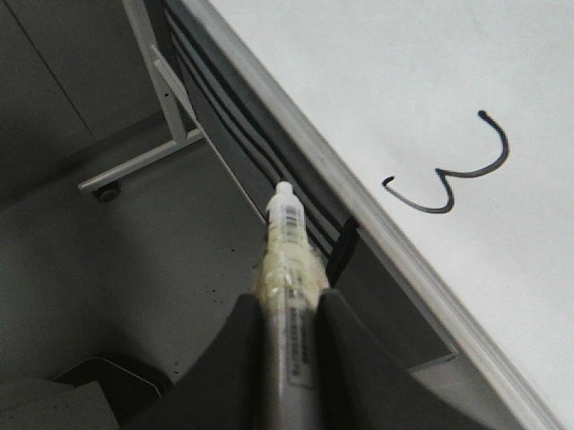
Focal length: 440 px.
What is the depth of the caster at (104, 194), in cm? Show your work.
Actual span ≈ 6.5 cm
Endpoints: (96, 198), (119, 187)
Span in the image = sqrt((119 - 96)^2 + (198 - 187)^2) = 25 px
Distance from the camera = focal length * actual span / span in the image = 440 * 6.5 / 25 = 114.4 cm
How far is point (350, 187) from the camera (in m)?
0.293
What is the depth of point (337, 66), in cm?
28.7
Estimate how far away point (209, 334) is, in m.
1.049
